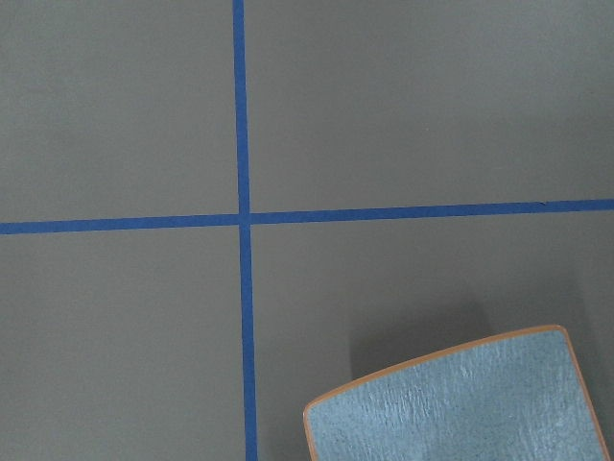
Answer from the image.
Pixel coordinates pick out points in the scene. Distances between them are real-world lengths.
Pixel (298, 398) and pixel (460, 25) sit about 14.6 inches from each other.
Pixel (460, 25) is at a depth of 16.4 inches.
The Euclidean distance from pixel (362, 211) to pixel (31, 56) measures 13.2 inches.
Seen from the camera, pixel (385, 70) lies at a depth of 16.2 inches.
